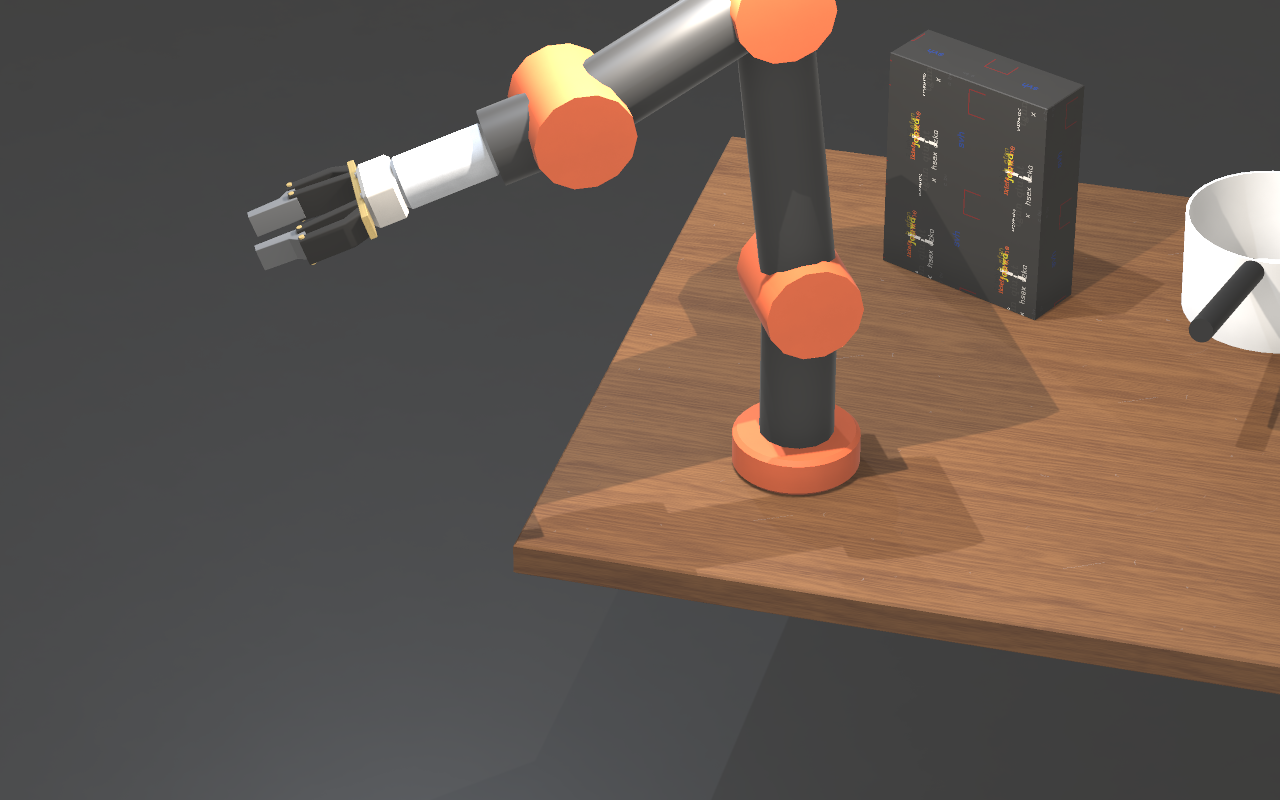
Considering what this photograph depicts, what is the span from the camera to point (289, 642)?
4.495 metres

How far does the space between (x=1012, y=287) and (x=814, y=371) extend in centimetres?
35.0

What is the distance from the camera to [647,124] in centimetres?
546.3

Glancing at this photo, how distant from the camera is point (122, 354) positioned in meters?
4.987

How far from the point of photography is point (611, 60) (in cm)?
336.0

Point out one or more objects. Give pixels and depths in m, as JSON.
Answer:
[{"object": "box", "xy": [982, 173], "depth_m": 3.808}]

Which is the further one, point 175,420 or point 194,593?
point 175,420

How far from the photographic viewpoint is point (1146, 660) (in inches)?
134.95

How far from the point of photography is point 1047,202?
3785 millimetres

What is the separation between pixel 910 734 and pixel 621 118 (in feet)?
3.939

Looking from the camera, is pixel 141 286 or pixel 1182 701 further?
pixel 141 286

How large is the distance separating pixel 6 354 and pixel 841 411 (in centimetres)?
162.7

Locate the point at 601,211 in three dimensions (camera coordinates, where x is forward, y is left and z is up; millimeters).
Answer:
(5272, 48, 236)

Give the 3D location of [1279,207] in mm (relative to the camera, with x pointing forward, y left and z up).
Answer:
(3902, -593, 179)

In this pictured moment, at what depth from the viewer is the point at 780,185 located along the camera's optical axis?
3.459 m

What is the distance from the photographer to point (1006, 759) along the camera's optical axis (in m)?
4.322

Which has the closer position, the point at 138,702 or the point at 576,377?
the point at 138,702

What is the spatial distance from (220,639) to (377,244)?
0.844 m
